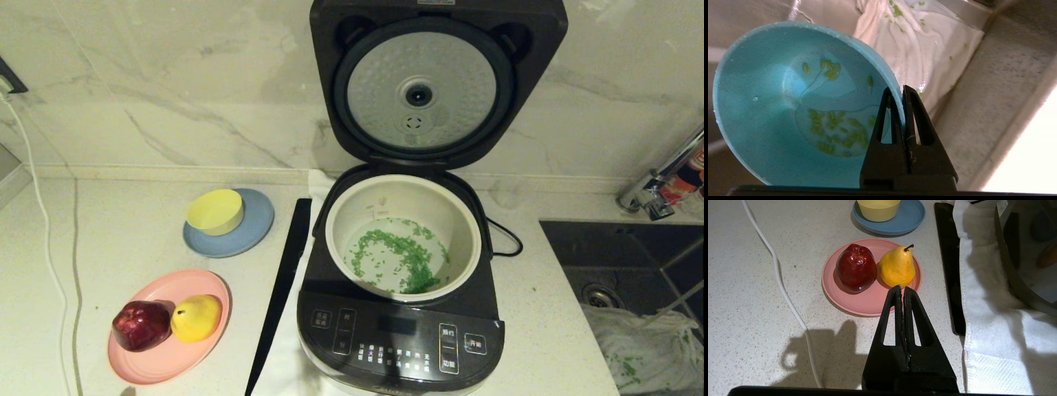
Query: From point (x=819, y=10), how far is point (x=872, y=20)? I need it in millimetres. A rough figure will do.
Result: Somewhere around 134 mm.
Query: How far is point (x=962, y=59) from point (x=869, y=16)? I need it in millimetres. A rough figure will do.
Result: I get 209 mm.
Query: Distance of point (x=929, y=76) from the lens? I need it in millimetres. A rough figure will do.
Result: About 372 mm from the camera.
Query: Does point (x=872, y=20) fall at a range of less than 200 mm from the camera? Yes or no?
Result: No.
